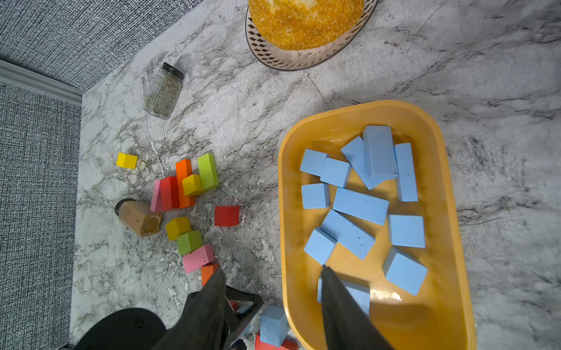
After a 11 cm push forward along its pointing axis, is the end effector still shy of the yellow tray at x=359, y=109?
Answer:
yep
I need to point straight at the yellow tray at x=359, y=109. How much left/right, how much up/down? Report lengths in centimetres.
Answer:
9.2 cm to the right / 4.8 cm up
